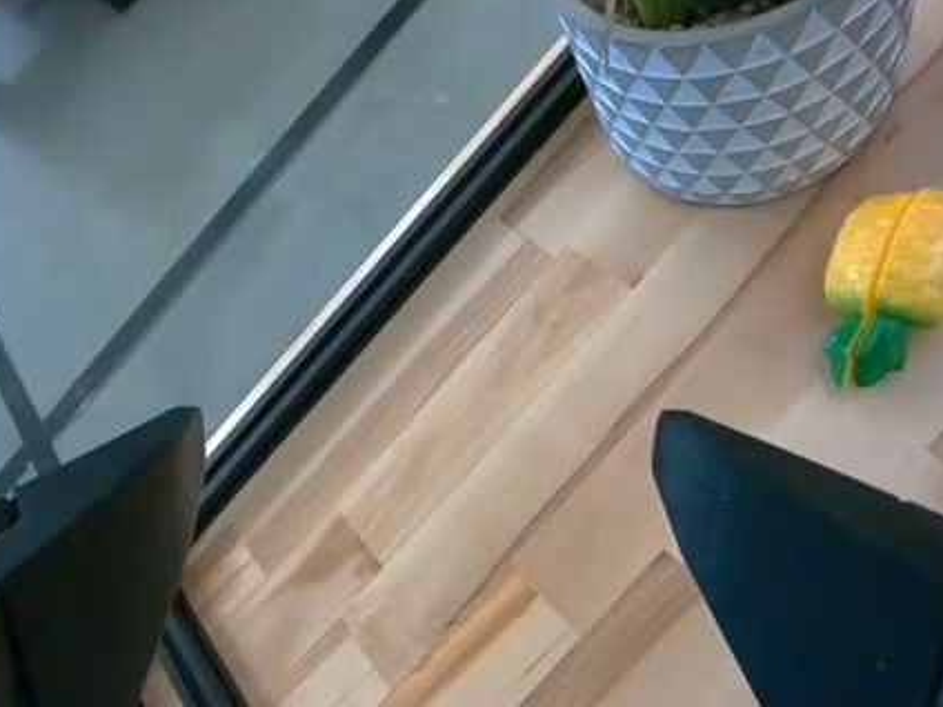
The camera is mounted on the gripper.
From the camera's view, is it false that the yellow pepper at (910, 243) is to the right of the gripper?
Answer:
no
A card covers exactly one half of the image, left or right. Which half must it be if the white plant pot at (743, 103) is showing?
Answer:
left
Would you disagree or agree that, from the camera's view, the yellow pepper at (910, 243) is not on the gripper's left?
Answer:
agree
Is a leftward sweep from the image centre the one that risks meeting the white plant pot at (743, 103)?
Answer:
no
